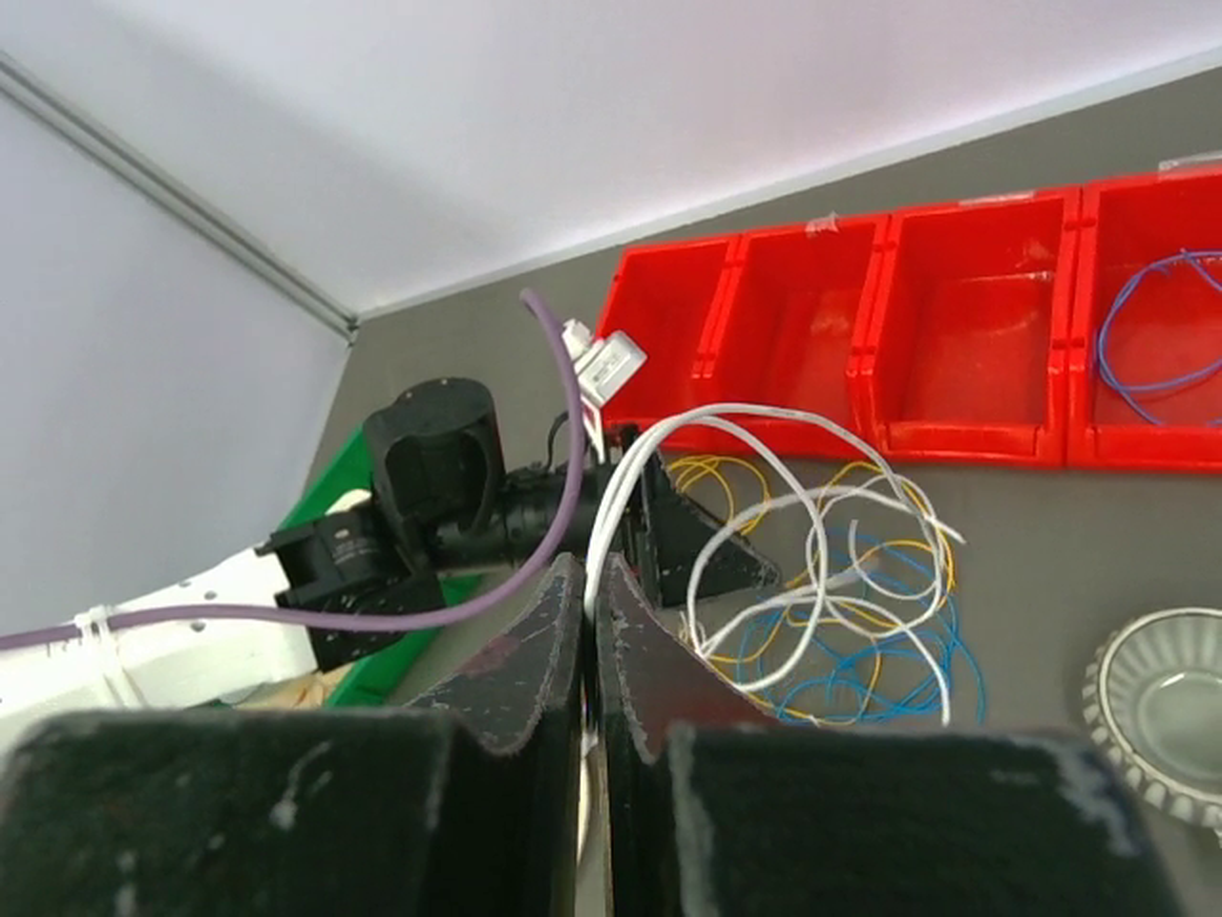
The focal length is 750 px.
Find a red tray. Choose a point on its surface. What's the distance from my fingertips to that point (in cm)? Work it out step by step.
Where the fingertips would meet: pixel (591, 566), depth ≈ 14.9 cm
Red tray: pixel (961, 383), depth ≈ 54.4 cm
Ahead = object depth - fingertip depth = 54.4 - 14.9 = 39.5 cm
Right of the fingertips ≈ 26.0 cm
Down from the fingertips ≈ -8.0 cm
Distance = √(ahead² + right² + down²) = √(39.5² + 26.0² + (-8.0)²) = 48.0 cm
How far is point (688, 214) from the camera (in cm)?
79.6
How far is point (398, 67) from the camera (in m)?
0.705
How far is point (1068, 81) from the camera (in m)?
0.609
